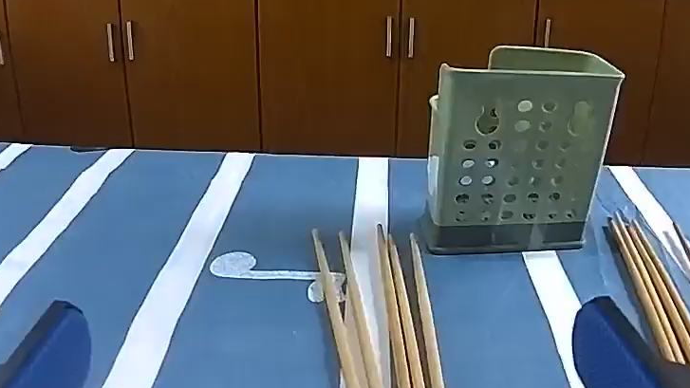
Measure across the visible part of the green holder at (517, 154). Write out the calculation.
Physical span ~ 15.8 cm
Edge pixels: (520, 251), (529, 47)
Apparent span = sqrt((529 - 520)**2 + (251 - 47)**2) = 204 px
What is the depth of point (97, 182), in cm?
52.3
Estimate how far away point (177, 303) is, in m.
0.367
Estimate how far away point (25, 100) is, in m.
1.589
